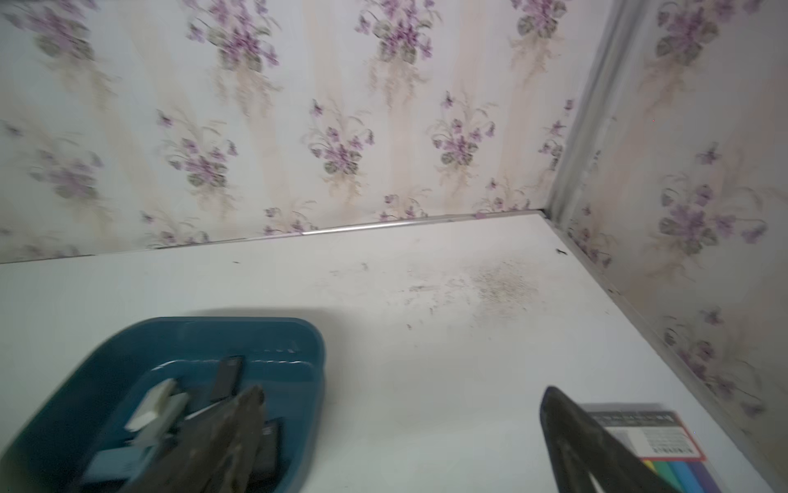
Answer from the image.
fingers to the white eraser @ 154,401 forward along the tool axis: 4.8 in
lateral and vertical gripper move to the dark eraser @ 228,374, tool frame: left: 7.7 in, down: 7.0 in
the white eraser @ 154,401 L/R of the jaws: left
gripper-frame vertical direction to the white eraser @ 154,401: down
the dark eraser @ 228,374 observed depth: 12.5 in
